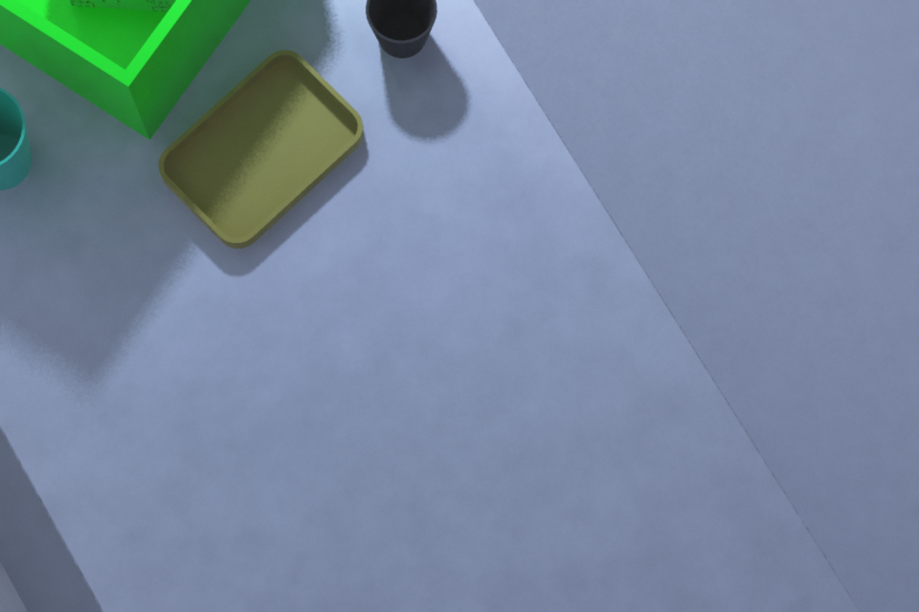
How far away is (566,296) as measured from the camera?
7.627ft

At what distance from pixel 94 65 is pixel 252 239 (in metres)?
0.249

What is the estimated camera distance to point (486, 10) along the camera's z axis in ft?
11.152

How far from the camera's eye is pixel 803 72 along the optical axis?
3.382 m

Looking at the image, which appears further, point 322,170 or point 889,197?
point 889,197

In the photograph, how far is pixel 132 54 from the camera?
7.801ft

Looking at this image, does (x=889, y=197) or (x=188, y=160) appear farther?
(x=889, y=197)

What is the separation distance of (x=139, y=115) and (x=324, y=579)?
0.503 meters

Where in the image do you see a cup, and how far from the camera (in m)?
(401,24), 2.388 m

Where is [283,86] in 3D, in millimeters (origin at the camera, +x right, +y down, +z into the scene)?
(-184, -230, 2371)

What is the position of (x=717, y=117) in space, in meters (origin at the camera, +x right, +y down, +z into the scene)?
(0.384, -0.281, 3.364)

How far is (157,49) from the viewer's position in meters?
2.207

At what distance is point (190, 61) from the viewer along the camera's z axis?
2327mm

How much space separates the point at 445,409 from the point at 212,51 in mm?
454

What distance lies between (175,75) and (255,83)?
9.8cm

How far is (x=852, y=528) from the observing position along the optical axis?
3.222 m

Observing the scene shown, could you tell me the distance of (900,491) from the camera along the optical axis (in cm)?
323.5

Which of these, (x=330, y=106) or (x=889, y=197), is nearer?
(x=330, y=106)
